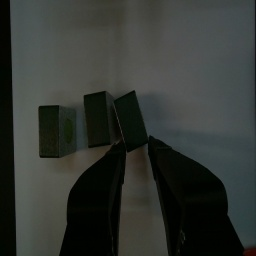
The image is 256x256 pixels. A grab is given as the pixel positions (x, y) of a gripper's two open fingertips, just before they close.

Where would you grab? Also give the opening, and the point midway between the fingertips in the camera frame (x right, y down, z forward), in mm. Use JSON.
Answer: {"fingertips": [[58, 181], [77, 81]], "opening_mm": 83, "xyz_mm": [-65, 3, 165]}

